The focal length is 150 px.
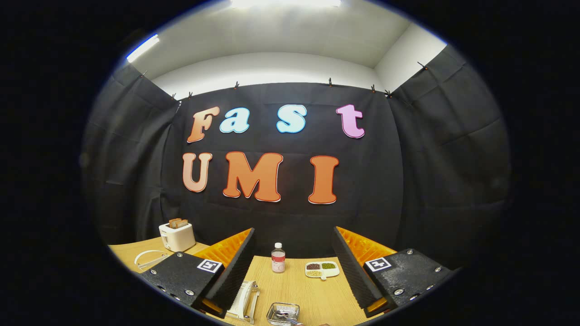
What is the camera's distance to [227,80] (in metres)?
1.161

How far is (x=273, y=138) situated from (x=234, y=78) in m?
1.044

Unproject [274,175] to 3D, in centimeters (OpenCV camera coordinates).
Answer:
(-10.5, 4.4, 80.4)

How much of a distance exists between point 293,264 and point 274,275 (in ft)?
0.441

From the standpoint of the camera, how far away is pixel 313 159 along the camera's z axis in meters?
0.816

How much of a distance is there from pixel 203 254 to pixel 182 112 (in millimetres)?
1442

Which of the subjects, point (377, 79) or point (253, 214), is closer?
point (253, 214)

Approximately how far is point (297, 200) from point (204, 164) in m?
0.646

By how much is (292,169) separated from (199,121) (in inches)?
33.83

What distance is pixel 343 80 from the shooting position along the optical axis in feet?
3.878

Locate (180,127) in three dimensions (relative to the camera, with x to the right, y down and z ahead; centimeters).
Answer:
(-95.9, -40.0, 93.1)

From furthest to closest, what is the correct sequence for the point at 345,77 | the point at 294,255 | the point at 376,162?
the point at 345,77 → the point at 376,162 → the point at 294,255

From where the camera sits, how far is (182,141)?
910 mm

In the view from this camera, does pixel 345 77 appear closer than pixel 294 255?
No

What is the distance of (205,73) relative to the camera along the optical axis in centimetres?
122.2

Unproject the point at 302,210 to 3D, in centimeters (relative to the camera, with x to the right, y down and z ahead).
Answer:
(4.7, 25.2, 75.8)

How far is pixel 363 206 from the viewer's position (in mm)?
743

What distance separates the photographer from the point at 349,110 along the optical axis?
0.888 metres

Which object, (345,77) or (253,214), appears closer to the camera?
(253,214)

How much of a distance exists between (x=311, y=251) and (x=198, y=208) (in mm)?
764

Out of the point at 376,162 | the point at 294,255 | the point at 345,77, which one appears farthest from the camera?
the point at 345,77

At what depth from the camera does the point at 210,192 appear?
81.0 centimetres

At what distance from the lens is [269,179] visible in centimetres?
80.1
